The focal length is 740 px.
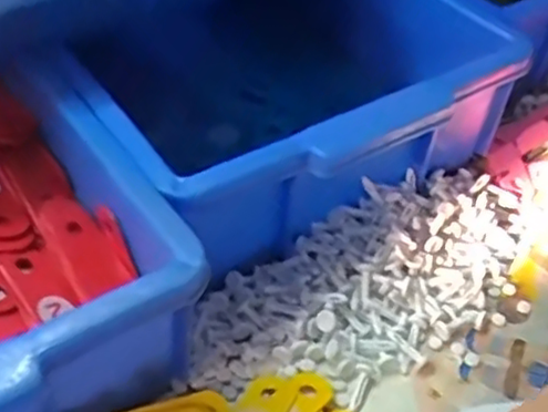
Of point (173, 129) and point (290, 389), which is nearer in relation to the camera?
point (290, 389)

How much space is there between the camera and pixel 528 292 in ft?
1.39

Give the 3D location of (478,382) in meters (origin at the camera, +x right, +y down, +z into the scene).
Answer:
(0.103, 0.089, 0.378)

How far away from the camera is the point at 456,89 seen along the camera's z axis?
409 millimetres

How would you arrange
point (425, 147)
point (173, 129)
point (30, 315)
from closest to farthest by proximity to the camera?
1. point (30, 315)
2. point (425, 147)
3. point (173, 129)

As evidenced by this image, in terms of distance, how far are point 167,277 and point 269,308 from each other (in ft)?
0.38

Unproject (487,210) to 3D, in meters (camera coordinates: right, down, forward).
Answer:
(0.128, 0.003, 0.450)

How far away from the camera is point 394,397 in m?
0.37

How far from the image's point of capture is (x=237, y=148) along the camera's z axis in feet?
1.62

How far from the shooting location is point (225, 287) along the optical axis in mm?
394

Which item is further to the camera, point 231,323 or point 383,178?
point 383,178

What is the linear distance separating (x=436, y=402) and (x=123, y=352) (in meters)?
0.16

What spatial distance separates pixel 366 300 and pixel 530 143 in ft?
0.68

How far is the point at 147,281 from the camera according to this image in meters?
0.29

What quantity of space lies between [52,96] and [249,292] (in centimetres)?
14.3

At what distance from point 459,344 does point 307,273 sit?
0.09 meters

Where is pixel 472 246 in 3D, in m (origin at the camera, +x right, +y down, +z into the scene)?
(0.114, 0.023, 0.431)

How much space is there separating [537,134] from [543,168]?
0.04 m

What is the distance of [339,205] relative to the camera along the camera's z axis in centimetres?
42.0

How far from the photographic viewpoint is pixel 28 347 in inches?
10.12

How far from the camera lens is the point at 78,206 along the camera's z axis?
37.0 cm

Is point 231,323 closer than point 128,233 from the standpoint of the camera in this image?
No

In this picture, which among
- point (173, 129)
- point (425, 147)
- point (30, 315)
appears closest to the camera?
point (30, 315)
